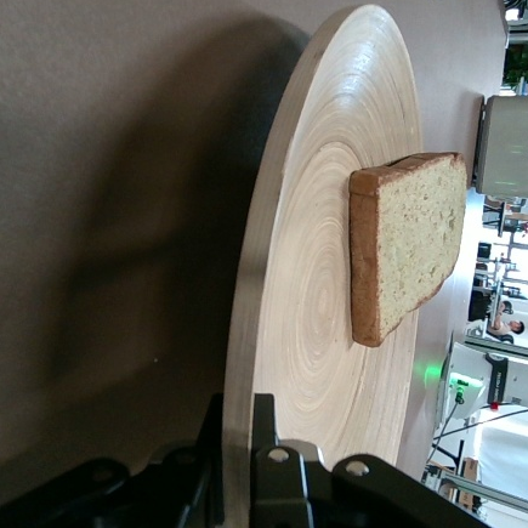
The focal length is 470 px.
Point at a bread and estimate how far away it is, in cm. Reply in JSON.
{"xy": [408, 204], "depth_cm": 30.2}
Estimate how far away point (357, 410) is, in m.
0.330
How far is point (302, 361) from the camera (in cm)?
24.8
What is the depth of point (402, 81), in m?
0.280
